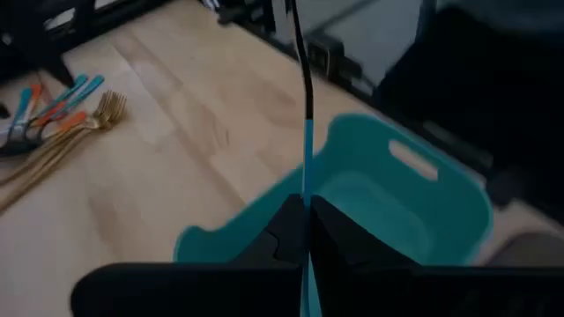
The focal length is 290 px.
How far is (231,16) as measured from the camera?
53.0cm

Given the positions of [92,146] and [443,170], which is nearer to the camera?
[443,170]

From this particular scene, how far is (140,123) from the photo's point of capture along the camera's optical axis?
402mm

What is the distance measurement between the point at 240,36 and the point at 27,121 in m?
0.359

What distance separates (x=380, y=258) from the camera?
60 mm

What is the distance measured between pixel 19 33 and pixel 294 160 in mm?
247

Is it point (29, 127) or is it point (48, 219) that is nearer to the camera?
point (48, 219)

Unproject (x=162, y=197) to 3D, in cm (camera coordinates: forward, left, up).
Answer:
(32.6, 13.9, -4.1)

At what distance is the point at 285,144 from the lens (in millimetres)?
348

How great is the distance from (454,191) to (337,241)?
7.62 inches

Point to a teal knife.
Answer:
(307,167)

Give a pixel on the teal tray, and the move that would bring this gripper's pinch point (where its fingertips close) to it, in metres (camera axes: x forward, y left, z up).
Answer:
(457,190), offset (0.108, -0.124, -0.003)

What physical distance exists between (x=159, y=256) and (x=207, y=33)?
0.406 meters

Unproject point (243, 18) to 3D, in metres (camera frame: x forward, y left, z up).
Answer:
(0.532, 0.076, 0.269)

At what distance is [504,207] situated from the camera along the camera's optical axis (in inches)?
10.57

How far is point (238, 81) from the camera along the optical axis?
1.405 ft

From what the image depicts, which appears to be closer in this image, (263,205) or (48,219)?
(263,205)

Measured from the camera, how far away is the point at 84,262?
292 millimetres

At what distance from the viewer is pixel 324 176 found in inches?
11.72
